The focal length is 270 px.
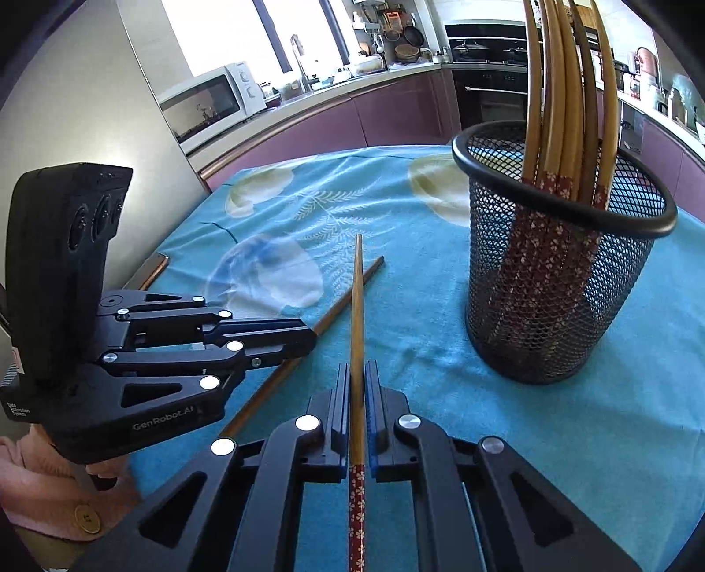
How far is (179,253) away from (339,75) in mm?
1785

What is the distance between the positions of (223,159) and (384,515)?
0.74 m

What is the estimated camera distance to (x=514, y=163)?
0.10m

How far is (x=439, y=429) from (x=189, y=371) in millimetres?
98

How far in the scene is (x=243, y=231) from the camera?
0.28 meters

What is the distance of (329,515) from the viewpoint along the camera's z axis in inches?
3.74

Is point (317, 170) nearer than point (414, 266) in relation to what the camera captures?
No

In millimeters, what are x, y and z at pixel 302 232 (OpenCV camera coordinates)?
(-48, -67, 243)

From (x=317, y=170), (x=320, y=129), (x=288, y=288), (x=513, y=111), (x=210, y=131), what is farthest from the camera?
(x=513, y=111)

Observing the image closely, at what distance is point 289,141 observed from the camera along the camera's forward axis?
0.70 metres

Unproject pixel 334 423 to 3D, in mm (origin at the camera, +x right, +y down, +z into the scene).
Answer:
(-6, 37, 79)

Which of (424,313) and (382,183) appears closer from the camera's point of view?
(424,313)

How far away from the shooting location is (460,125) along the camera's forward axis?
1.77m

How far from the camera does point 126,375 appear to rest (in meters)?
0.08

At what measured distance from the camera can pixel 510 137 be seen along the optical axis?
0.09 meters

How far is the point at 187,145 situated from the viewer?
60.7cm

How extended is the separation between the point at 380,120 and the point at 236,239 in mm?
1142
